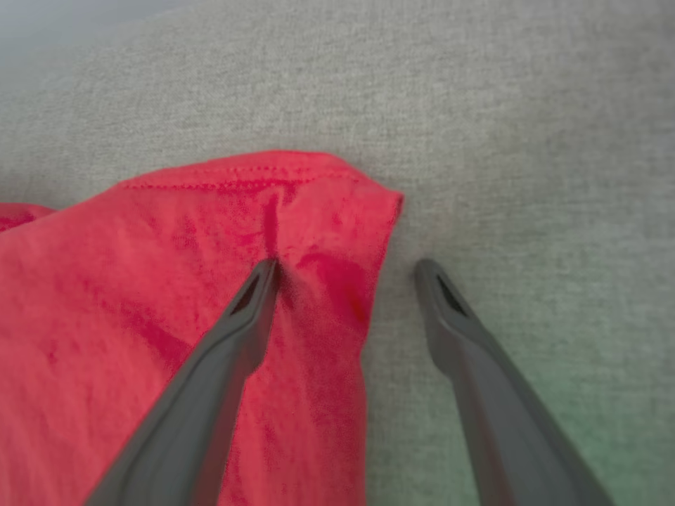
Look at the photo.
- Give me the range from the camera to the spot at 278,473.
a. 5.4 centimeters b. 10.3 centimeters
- b
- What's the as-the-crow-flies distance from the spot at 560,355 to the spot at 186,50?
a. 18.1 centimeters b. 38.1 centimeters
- a
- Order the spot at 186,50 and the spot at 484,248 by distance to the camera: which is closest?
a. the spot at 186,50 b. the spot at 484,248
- b
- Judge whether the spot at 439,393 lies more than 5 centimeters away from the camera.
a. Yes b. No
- a
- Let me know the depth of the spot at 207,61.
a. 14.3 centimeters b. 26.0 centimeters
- a
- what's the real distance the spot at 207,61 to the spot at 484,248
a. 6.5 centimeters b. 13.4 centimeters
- b
